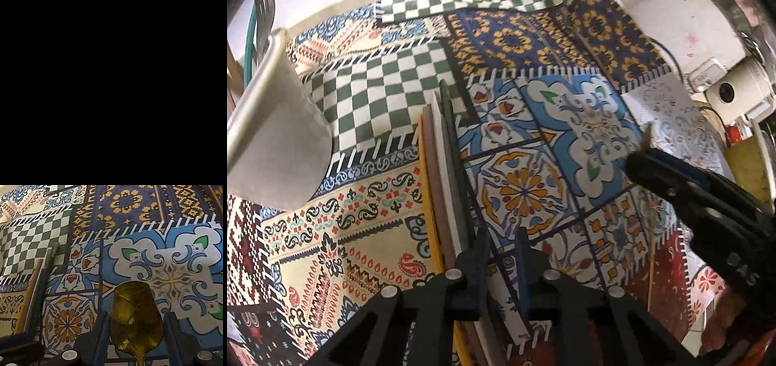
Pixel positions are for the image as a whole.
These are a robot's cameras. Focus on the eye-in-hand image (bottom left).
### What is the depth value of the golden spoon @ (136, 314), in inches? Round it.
5in

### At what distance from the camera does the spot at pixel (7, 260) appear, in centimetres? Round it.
26cm

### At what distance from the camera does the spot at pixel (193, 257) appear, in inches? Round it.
7in

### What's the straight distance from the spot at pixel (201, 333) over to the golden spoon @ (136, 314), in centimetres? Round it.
7cm

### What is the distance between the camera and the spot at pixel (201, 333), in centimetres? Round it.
14cm

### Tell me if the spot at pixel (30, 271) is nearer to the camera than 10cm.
No

